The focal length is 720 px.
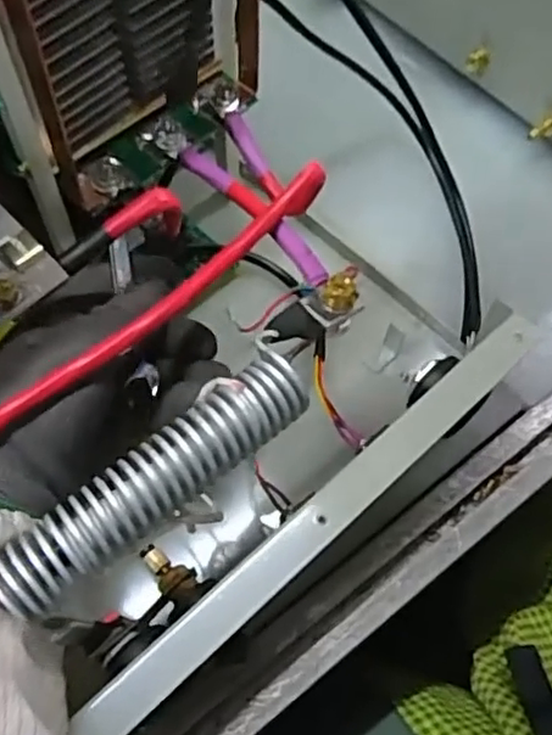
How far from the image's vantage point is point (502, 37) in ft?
1.794

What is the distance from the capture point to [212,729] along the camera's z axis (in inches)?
14.35

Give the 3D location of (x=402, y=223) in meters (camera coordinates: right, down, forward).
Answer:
(0.090, -0.099, 0.538)

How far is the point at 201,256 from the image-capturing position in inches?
18.82

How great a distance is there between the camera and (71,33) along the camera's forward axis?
335 mm

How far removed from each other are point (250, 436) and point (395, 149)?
0.330m

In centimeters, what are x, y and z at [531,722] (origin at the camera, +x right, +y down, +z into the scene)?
(18.0, 25.4, 49.1)

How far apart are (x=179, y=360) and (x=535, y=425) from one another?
0.800 ft

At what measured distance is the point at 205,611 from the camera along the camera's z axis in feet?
1.046

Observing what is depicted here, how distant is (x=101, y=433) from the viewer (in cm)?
31.3

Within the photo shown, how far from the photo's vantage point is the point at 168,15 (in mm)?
371

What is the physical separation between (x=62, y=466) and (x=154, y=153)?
17.9cm

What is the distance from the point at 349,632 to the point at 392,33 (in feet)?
1.540

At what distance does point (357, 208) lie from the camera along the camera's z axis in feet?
1.797

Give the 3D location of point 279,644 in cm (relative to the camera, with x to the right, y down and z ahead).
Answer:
(0.1, 15.6, 38.4)

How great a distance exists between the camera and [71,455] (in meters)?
0.300

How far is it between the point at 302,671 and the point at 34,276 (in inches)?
9.73
